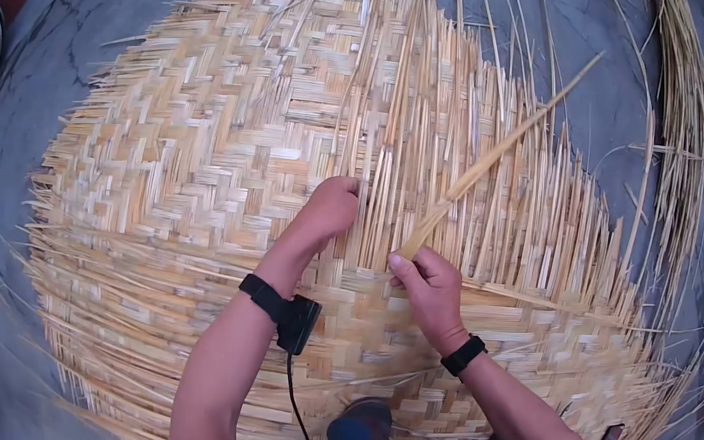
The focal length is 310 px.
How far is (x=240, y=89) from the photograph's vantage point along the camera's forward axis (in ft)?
1.55

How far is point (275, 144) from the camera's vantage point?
1.546 ft

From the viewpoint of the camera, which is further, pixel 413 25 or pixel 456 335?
pixel 413 25

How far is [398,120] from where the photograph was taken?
1.468ft

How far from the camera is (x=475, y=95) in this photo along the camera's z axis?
46.8cm

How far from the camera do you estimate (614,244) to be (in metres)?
0.45

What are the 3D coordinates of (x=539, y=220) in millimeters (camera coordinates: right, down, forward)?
(317, -2, 463)

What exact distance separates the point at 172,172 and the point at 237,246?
0.18 metres

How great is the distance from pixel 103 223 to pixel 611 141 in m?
1.05

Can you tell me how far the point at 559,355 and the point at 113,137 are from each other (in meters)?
0.97

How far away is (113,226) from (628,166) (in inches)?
42.49

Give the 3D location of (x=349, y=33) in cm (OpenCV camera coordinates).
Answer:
(-1.1, -32.8, 47.9)

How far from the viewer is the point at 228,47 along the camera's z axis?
0.48 metres

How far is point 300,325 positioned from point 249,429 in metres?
0.31

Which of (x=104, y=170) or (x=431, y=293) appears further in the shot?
(x=104, y=170)

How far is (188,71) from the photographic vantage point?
47.4cm

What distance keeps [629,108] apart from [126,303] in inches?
46.06

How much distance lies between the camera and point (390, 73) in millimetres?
480

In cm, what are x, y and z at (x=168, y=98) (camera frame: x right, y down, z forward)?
(-34.0, -22.5, 47.1)

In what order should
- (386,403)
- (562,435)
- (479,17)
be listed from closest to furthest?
(562,435) → (386,403) → (479,17)

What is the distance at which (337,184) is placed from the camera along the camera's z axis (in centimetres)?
38.3

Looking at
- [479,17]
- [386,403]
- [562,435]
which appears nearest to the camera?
[562,435]

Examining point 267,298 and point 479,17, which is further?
point 479,17
